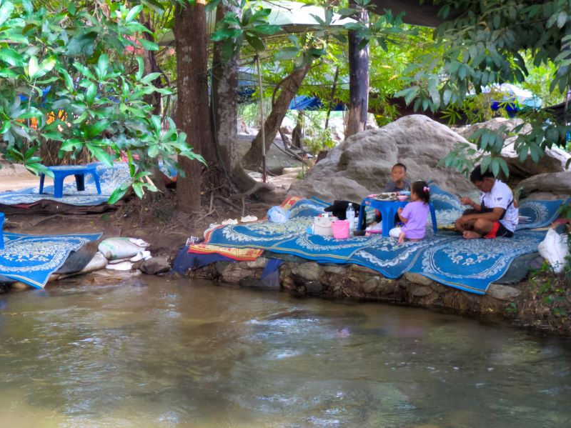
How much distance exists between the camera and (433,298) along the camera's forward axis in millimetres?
6345

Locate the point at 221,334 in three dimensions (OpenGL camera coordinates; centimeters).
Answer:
(-56, -105, -575)

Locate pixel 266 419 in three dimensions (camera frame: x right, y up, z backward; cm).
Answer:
(-12, -128, -408)

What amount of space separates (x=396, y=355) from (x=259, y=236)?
2.83m

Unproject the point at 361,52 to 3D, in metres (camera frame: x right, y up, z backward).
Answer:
(1.34, 2.83, -11.53)

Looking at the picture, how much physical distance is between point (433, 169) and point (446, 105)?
5143mm

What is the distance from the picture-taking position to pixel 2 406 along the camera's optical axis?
435cm

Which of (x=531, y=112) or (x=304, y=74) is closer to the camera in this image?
(x=531, y=112)

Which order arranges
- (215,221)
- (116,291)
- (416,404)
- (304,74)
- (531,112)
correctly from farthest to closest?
(304,74) > (215,221) > (116,291) > (531,112) > (416,404)

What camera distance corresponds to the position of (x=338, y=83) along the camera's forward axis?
14.3 meters

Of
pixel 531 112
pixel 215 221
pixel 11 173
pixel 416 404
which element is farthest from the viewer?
pixel 11 173

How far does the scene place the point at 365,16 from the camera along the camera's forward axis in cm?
1135

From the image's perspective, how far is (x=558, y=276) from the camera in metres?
5.78

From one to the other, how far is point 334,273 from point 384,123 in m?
9.69

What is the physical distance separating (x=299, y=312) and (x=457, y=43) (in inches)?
115

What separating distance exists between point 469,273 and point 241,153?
1079 centimetres

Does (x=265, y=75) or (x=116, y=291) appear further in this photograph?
(x=265, y=75)

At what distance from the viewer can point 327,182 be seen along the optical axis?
31.3 ft

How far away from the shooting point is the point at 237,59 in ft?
31.4

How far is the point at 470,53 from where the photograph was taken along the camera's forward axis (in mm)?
4551

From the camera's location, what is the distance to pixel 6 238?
8154 millimetres

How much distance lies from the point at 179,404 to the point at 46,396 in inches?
37.0
